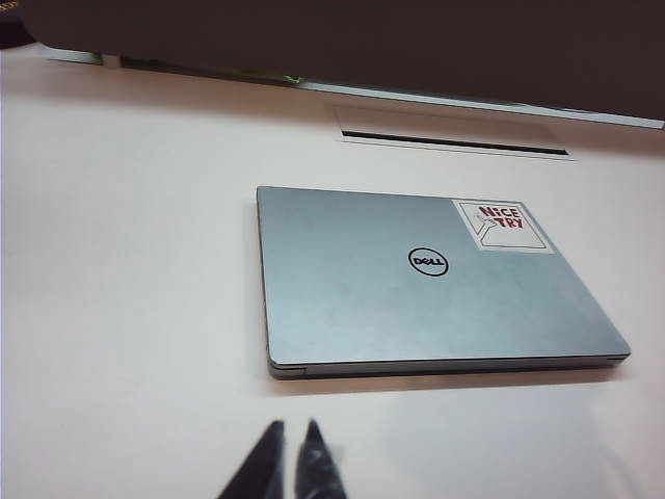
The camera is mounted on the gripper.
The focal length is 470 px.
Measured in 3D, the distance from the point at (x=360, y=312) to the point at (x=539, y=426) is 0.167 meters.
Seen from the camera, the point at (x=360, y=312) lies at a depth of 0.401 meters.
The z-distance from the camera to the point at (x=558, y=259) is 0.511 meters.
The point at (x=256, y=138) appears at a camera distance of 0.621 meters.
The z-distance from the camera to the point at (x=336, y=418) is 0.346 meters.
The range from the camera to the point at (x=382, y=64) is 0.744 meters.
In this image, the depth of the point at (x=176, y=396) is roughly 0.336 meters.
